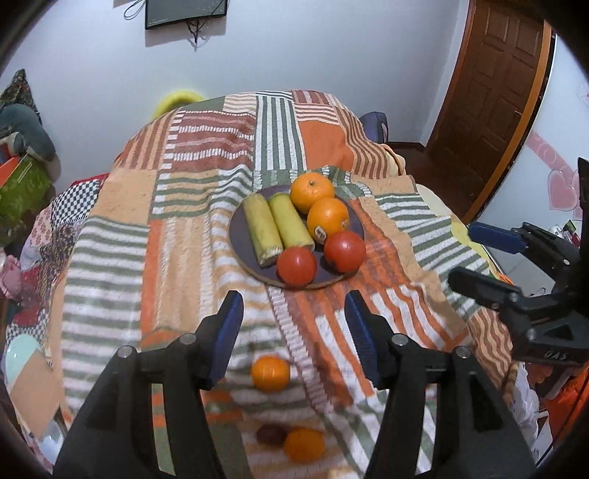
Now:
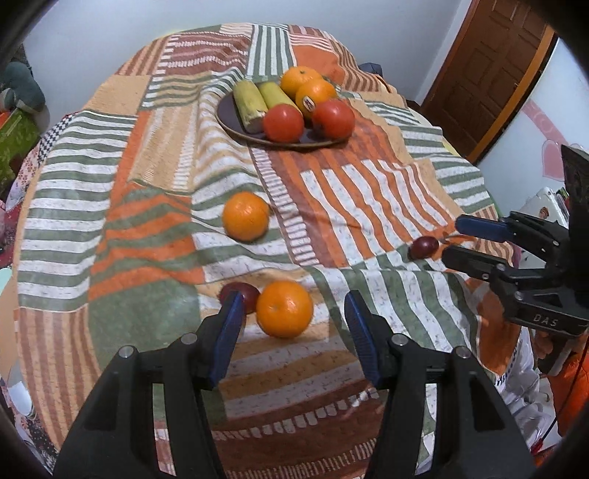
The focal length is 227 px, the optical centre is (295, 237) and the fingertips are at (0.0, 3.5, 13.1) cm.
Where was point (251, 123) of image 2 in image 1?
[265, 261]
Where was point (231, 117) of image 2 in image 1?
[245, 248]
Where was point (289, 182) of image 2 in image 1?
[305, 331]
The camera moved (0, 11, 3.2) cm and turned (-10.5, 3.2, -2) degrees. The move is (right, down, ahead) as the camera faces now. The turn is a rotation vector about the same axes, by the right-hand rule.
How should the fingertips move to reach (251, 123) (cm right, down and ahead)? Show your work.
Match in image 1: (265, 261)
Lens distortion: too large to triangulate
Depth ≈ 23.3 cm
Right of the camera ≈ -5.0 cm
Down from the camera ≈ -13.1 cm
Offset = (right, down, depth) − fingertips = (-5.0, -13.1, 23.3) − (0.0, 3.5, 13.1) = (-5.0, -16.6, 10.2) cm
Between the fingers? no
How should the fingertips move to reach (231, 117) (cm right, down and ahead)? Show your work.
Match in image 1: (245, 248)
Lens distortion: too large to triangulate
Depth ≈ 25.2 cm
Right of the camera ≈ -8.1 cm
Down from the camera ≈ -15.3 cm
Offset = (right, down, depth) − fingertips = (-8.1, -15.3, 25.2) − (0.0, 3.5, 13.1) = (-8.1, -18.8, 12.1) cm
Between the fingers? no
